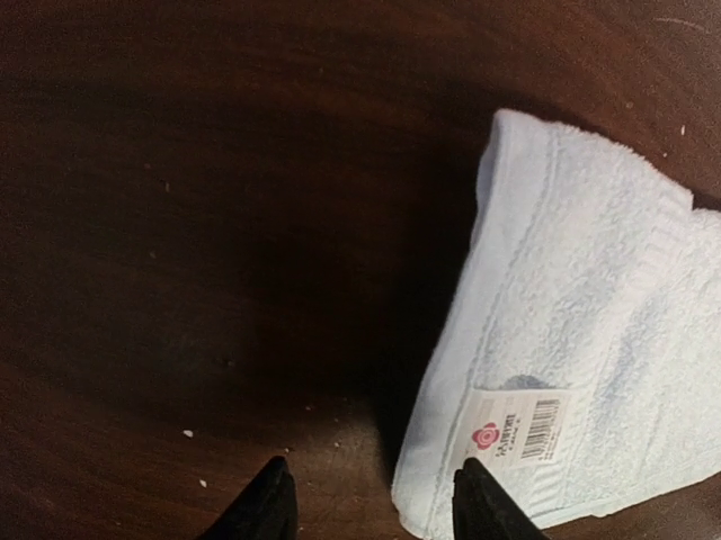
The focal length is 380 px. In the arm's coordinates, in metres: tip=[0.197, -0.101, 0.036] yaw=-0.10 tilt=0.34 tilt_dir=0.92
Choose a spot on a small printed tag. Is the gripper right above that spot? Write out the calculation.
Small printed tag: at (512, 430)
Where the gripper would land: (358, 428)
Error right in the picture ≈ 0.052 m
Error up in the picture ≈ -0.003 m
Picture right, in the arm's axes = (cos(yaw), sin(yaw)) = (cos(-0.10), sin(-0.10)) = (0.995, -0.100)
Picture up, in the arm's axes = (-sin(yaw), cos(yaw)) = (0.100, 0.995)
Move = error right · picture right + error up · picture up = 0.052 · (0.995, -0.100) + (-0.003) · (0.100, 0.995) = (0.051, -0.008) m
New position = tip + move = (0.197, -0.101) + (0.051, -0.008) = (0.248, -0.109) m
Distance to move = √(0.051² + (-0.008)²) = 0.052 m
Lined up (within 0.02 m)? 0.052 ≥ 0.02, so no
